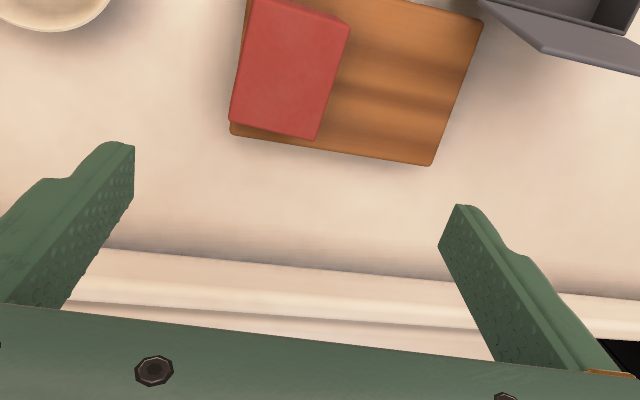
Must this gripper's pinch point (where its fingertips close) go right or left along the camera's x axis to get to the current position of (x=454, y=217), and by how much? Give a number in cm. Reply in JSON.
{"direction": "right", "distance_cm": 5.5}

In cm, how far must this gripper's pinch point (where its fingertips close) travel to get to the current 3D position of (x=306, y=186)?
32.0

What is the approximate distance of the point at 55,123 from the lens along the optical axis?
40.4 centimetres

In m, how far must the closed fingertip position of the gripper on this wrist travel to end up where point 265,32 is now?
0.186

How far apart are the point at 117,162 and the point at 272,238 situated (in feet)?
1.237

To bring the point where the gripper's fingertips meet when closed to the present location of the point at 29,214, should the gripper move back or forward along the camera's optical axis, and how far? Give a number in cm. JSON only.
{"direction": "back", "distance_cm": 5.6}

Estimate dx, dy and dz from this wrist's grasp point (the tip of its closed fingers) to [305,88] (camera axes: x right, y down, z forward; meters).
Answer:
(-0.003, -0.082, 0.166)

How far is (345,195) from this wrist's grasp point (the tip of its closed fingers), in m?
0.333

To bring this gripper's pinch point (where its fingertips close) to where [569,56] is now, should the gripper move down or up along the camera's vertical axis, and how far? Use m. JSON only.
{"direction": "up", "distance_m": 0.089}

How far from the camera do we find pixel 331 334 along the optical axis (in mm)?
589

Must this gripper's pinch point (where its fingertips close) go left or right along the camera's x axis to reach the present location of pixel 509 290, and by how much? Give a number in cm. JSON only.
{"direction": "right", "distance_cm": 5.9}

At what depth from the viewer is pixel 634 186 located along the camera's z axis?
53.3 cm

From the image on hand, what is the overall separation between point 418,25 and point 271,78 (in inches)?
5.49

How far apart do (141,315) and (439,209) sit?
0.385 meters

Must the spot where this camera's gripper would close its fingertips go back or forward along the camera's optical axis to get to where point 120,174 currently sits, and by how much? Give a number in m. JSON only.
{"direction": "back", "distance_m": 0.024}

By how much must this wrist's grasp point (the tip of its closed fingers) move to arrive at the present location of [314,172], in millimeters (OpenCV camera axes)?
(1, -30, 312)

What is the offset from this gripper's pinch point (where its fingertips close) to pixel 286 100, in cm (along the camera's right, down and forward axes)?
(-1.8, -7.4, 16.8)

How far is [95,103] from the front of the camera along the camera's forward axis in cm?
40.0

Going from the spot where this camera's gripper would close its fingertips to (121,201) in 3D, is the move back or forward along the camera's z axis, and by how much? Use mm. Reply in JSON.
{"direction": "back", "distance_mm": 19}

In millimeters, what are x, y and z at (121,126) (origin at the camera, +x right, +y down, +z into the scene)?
(-190, -70, 413)
